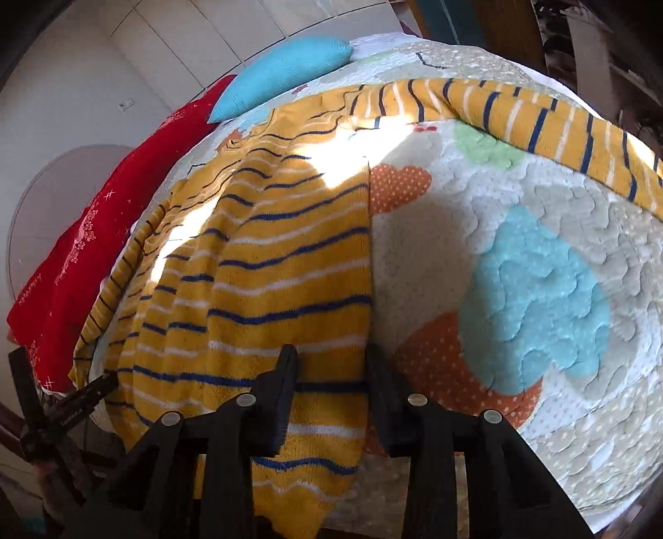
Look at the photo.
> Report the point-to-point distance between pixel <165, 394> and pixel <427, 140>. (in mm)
About 286mm
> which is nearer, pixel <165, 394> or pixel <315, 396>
Pixel <315, 396>
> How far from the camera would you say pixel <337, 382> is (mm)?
About 113mm
